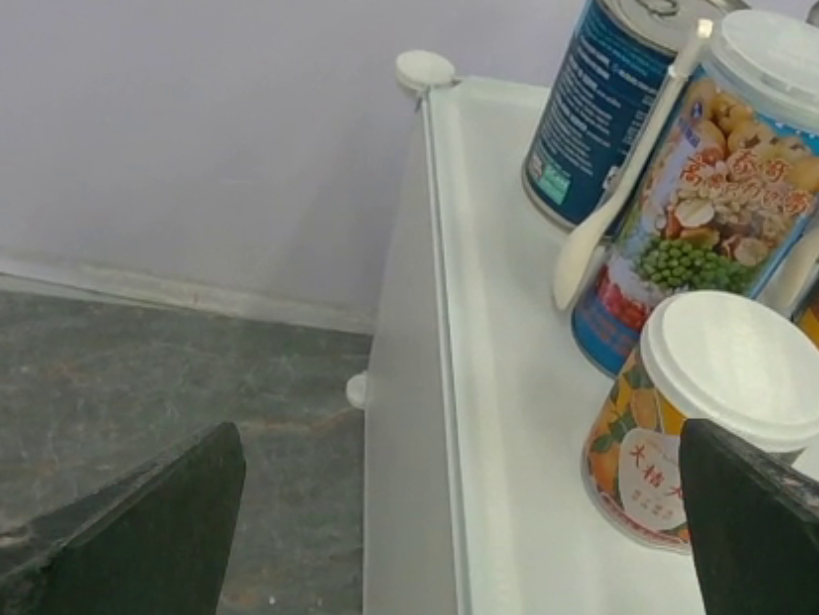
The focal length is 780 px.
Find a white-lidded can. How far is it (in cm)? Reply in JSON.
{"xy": [716, 358], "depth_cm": 25.0}
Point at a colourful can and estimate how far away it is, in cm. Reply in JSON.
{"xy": [645, 6], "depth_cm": 35.3}
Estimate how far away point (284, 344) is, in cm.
70.2
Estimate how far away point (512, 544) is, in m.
0.265
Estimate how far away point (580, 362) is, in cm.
34.0
